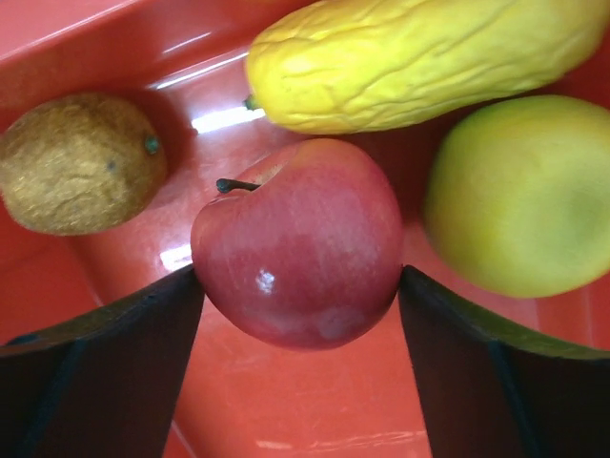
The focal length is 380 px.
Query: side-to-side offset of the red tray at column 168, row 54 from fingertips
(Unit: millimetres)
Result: 51 millimetres to the left
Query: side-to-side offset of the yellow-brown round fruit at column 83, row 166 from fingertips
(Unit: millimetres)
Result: 81 millimetres to the left
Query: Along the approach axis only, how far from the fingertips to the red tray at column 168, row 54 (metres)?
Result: 0.061 metres
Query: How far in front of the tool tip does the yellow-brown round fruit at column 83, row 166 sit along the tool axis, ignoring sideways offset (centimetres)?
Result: 2.5 centimetres
